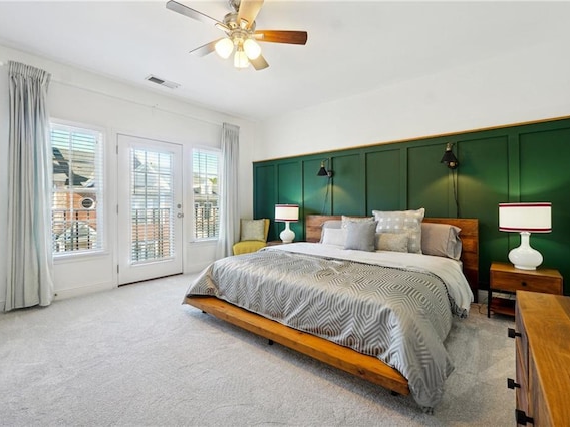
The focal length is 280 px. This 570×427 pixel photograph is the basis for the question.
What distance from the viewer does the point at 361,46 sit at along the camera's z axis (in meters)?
2.95

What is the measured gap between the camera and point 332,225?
4107mm

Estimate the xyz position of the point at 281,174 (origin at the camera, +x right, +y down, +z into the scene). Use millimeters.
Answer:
(-54, -739, 5378)

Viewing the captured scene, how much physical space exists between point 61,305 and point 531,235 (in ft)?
17.6

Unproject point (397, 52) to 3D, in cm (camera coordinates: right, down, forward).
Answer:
(125, -178, 305)

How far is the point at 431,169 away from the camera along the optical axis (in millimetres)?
3609

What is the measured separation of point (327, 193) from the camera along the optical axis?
4669 mm

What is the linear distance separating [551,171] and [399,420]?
301 centimetres

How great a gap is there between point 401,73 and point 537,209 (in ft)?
7.24

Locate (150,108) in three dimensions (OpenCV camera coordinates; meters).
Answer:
(-2.03, -1.59, 4.35)

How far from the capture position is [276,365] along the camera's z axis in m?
2.06

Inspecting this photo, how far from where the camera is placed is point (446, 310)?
2.11 metres

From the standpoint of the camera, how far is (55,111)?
3499mm

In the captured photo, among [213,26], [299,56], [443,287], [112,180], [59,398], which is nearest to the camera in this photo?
[59,398]

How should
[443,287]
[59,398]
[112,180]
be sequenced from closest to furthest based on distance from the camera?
[59,398] → [443,287] → [112,180]

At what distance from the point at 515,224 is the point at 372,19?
2319 mm

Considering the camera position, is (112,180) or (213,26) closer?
(213,26)

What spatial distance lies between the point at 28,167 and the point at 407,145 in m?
4.54

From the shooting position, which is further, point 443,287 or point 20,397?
point 443,287

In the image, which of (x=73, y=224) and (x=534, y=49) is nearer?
(x=534, y=49)

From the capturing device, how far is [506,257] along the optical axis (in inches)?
122

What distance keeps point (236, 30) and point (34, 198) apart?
2886 mm

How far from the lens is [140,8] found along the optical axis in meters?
2.48
